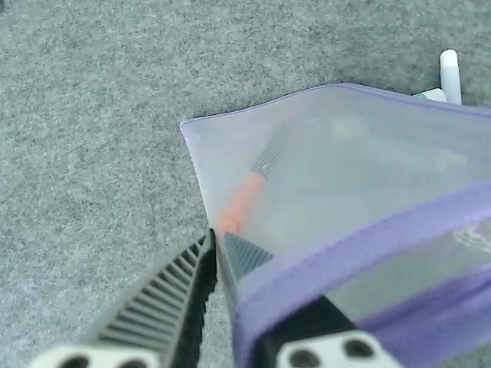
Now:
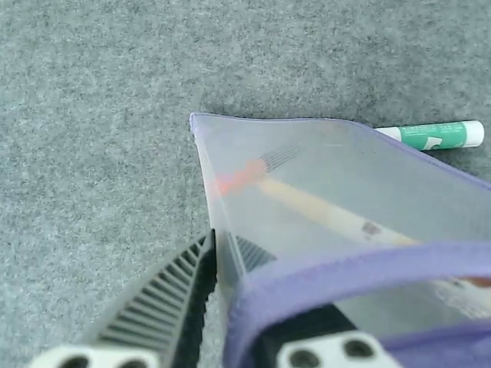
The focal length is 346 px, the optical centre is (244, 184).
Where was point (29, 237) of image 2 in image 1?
[6, 293]
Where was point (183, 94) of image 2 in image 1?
[135, 121]
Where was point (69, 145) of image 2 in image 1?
[30, 193]
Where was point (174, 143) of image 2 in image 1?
[135, 172]
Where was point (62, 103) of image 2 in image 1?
[17, 152]
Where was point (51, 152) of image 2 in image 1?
[13, 204]
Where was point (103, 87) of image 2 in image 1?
[54, 128]
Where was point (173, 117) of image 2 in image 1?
[129, 145]
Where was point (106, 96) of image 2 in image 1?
[59, 138]
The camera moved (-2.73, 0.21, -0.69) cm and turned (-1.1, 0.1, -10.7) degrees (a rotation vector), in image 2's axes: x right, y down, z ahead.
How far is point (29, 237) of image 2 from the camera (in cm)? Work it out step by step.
In image 1: (6, 293)
Lens distortion: small
With the camera's turn undone = (6, 293) rotated by (1.1, -0.1, 10.7) degrees = (-9, 240)
Shift in x = -9 − 29 = -38 px
Pixels from centre = -9 − 244 = -253 px
Depth = (focal length × move right − pixels from centre × move ahead) / shift = (346 × (-2.73) − (-253) × (-0.69)) / (-38) = (-944.58 − 174.57) / (-38) = -1119.15 / (-38) = 29.5 cm
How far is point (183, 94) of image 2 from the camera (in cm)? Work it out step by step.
In image 1: (135, 121)
Lens distortion: small
With the camera's turn undone = (135, 121) rotated by (1.1, -0.1, 10.7) degrees = (148, 95)
Shift in x = 148 − 183 = -35 px
Pixels from centre = 148 − 244 = -96 px
Depth = (focal length × move right − pixels from centre × move ahead) / shift = (346 × (-2.73) − (-96) × (-0.69)) / (-35) = (-944.58 − 66.24) / (-35) = -1010.82 / (-35) = 28.9 cm
